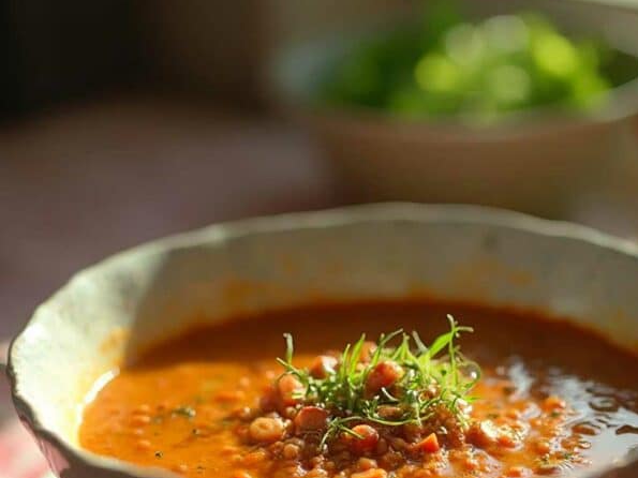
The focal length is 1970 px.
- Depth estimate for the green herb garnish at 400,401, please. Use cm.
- Approximately 51.1 centimetres.
